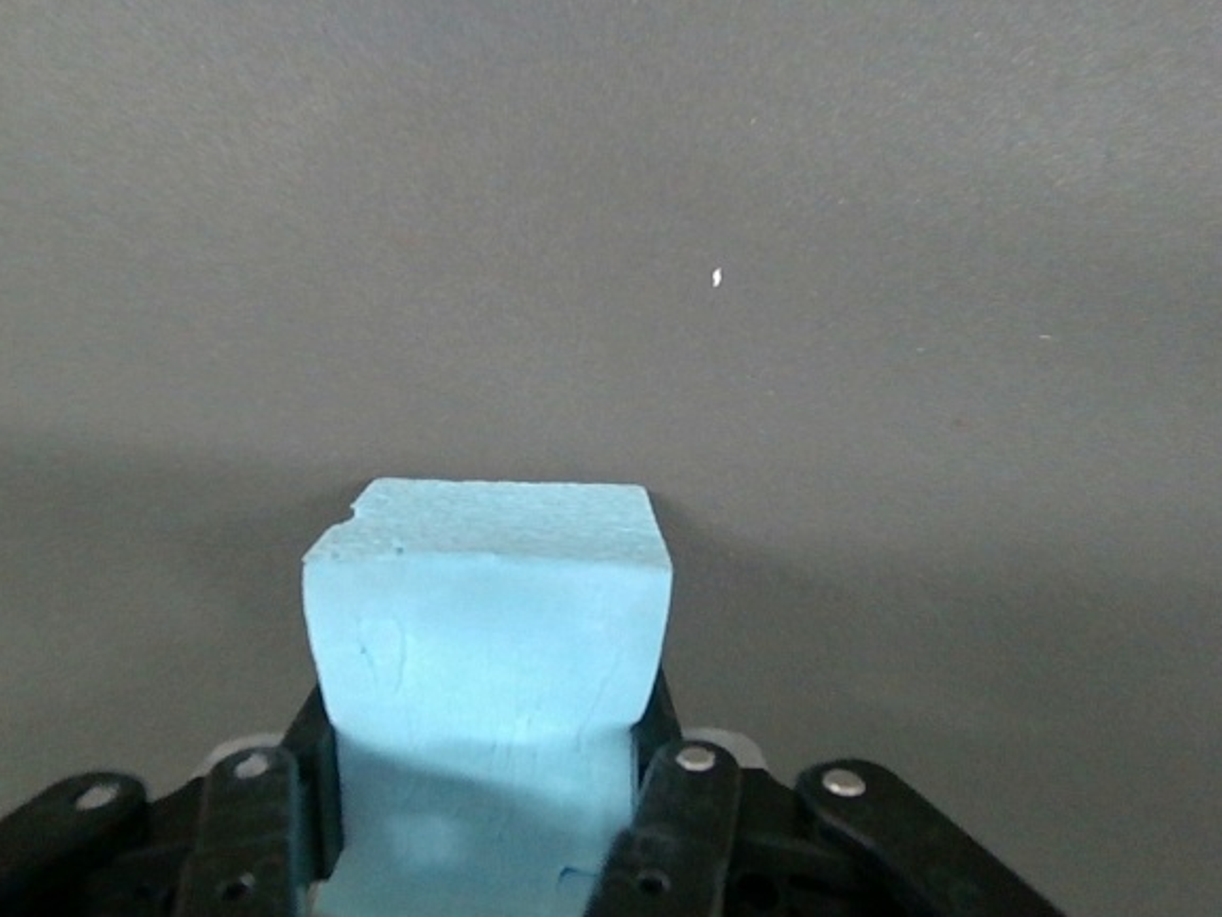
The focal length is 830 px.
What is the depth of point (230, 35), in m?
0.17
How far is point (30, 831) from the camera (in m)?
0.10
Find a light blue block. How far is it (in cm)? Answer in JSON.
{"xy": [489, 614], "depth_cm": 12.2}
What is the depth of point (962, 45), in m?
0.17
